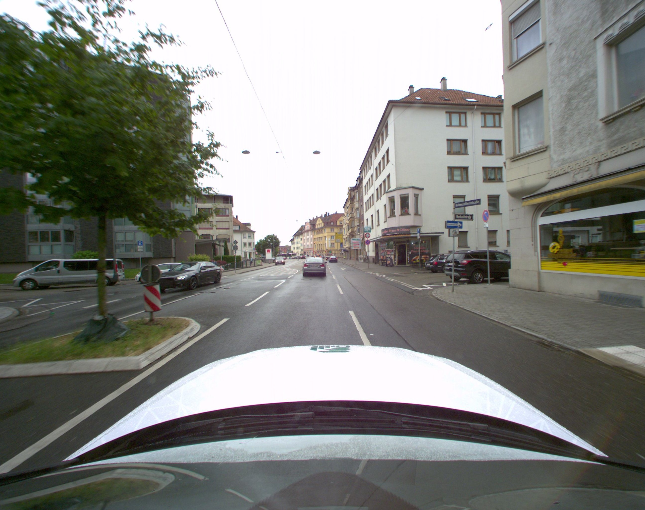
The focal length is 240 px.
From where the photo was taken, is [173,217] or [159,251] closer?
[173,217]

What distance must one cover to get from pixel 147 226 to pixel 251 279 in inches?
472

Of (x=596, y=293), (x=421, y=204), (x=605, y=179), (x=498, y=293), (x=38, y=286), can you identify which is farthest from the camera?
(x=421, y=204)

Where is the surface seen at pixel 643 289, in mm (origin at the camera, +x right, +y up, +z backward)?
(7268, -823, -5544)

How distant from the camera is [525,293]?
8090 mm

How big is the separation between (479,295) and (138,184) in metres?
9.69

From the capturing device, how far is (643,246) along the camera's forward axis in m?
6.04

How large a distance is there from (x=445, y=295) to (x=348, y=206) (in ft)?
203

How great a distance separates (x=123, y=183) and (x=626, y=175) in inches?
411

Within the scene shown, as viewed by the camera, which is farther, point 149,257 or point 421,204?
point 149,257

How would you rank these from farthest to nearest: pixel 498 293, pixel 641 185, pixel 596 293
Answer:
1. pixel 498 293
2. pixel 596 293
3. pixel 641 185

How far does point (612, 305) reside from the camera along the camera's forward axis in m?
5.86

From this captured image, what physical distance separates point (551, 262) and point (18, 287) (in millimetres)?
29544

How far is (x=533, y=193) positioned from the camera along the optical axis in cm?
805

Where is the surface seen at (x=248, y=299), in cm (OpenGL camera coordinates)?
(-281, -162, -870)

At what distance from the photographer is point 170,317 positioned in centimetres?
556

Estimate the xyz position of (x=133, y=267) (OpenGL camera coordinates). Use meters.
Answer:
(-19.63, -1.38, -24.42)

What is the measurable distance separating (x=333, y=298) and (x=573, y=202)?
33.4ft

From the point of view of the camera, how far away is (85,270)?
16494mm

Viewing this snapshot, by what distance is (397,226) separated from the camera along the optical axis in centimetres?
2263

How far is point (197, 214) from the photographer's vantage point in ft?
15.9

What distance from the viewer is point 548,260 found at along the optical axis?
26.3 ft

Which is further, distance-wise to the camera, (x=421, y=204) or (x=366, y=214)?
(x=366, y=214)
